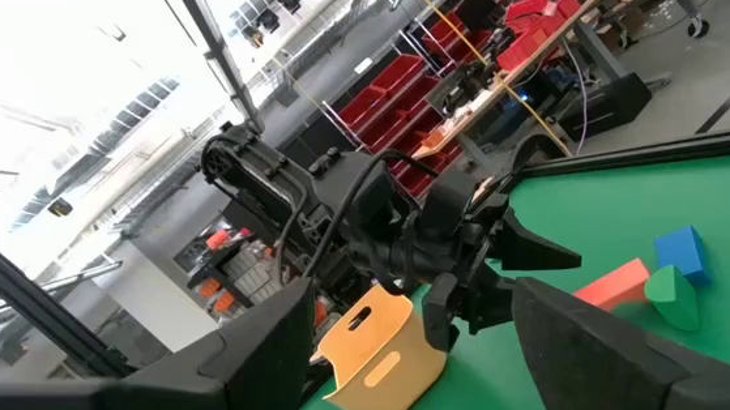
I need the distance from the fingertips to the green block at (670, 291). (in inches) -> 10 inches
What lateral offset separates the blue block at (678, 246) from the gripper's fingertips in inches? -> 9 inches right
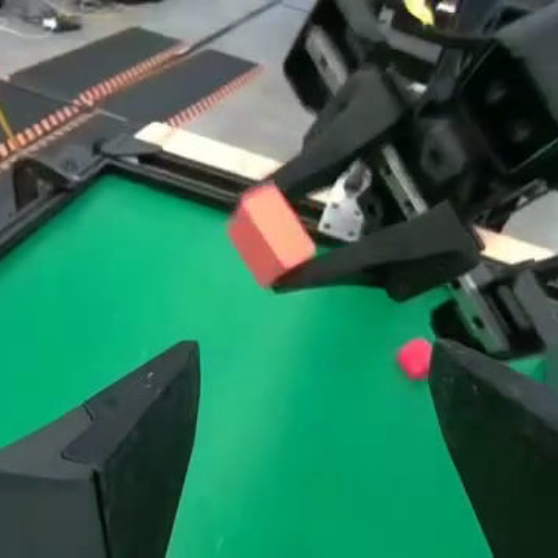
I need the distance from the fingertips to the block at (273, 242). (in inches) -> 3 inches
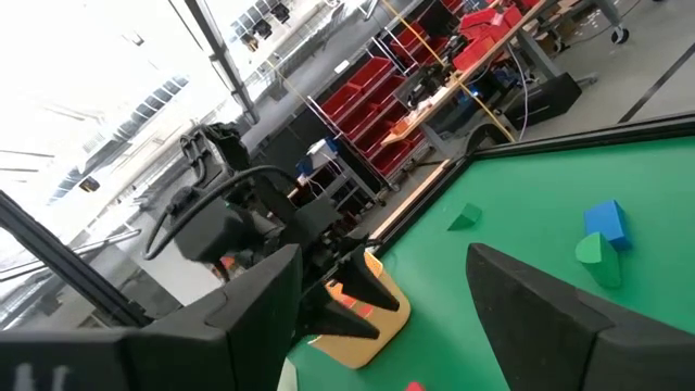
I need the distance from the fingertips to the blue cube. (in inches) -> 13 inches
